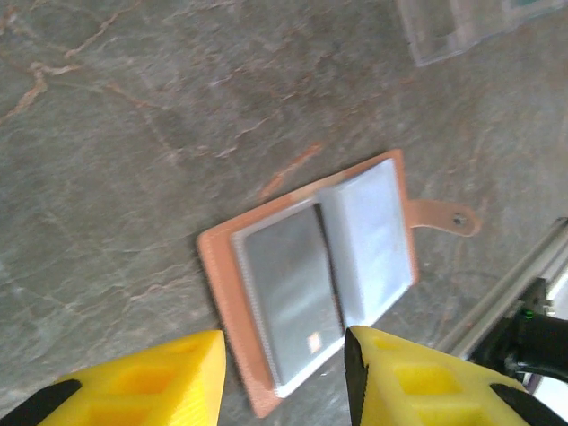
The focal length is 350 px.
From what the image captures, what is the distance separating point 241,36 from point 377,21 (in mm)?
111

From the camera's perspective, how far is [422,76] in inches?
10.58

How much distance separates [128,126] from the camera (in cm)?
13.9

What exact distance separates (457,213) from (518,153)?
242 mm

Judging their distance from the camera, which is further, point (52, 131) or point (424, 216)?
point (424, 216)

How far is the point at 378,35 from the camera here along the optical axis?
23.3 cm

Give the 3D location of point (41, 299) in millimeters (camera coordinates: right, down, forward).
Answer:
(-87, 31, 124)

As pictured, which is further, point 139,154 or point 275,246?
point 275,246

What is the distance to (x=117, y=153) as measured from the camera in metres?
0.137

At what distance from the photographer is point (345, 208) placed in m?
0.201

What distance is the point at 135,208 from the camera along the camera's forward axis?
0.468 feet

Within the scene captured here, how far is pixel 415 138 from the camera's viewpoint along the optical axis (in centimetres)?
26.8

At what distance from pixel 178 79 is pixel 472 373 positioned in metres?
0.146

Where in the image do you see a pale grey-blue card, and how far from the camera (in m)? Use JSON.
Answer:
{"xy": [370, 240], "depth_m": 0.218}

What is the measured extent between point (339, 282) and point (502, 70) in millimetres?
308

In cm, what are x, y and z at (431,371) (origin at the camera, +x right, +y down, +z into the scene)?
(2.9, 3.2, 7.0)

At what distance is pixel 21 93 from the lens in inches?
4.60

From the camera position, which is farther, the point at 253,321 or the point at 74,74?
the point at 253,321

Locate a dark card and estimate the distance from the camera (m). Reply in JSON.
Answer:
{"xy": [289, 294], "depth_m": 0.182}
